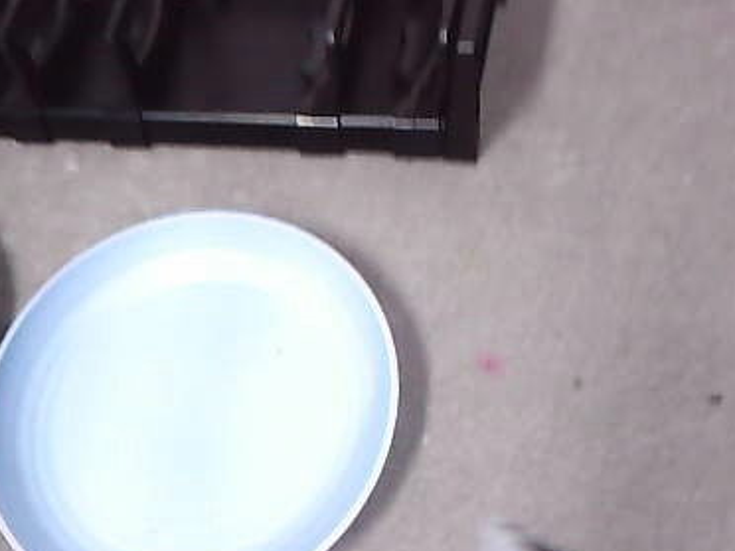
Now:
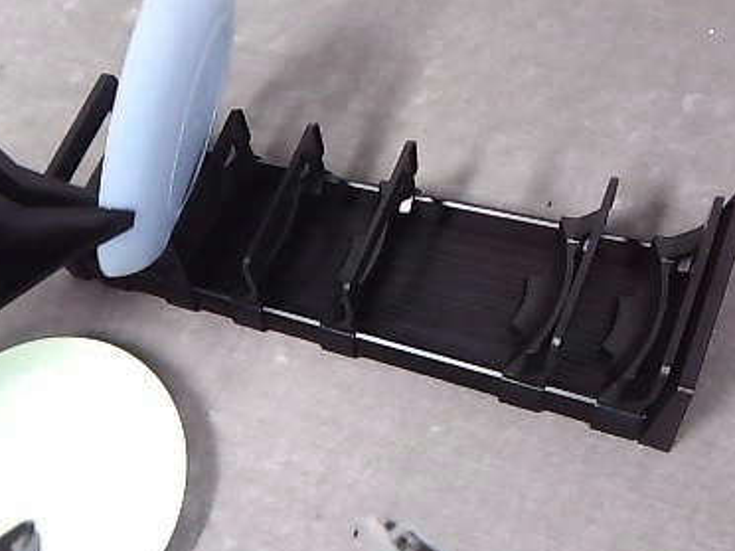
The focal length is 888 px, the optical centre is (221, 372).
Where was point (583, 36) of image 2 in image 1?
out of view
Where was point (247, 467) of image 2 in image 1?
[46, 278]
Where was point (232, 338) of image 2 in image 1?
[17, 159]
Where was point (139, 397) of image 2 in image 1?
out of view
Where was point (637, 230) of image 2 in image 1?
out of view
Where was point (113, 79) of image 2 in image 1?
out of view
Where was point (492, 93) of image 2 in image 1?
out of view
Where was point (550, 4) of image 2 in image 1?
out of view
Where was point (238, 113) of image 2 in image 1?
out of view
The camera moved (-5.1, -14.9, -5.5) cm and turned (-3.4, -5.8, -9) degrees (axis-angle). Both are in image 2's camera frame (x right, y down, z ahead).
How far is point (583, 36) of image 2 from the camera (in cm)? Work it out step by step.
Match in image 1: out of view, so can't triangulate
Depth by eye ~ 60.1 cm
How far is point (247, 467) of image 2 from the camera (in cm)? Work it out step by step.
Match in image 1: (46, 278)
Lens distortion: small
With the camera's turn undone = (46, 278) rotated by (3.4, 5.8, 9) degrees = (157, 207)
Parallax in y = 207 - 467 = -260 px
Pixels from centre = 207 - 372 = -165 px
Depth = (focal length * move down - pixels from centre * move ahead) / parallax = (888 * (-14.9) - (-165) * (-5.5)) / (-260) = (-13231.2 - 907.5) / (-260) = -14138.7 / (-260) = 54.4 cm
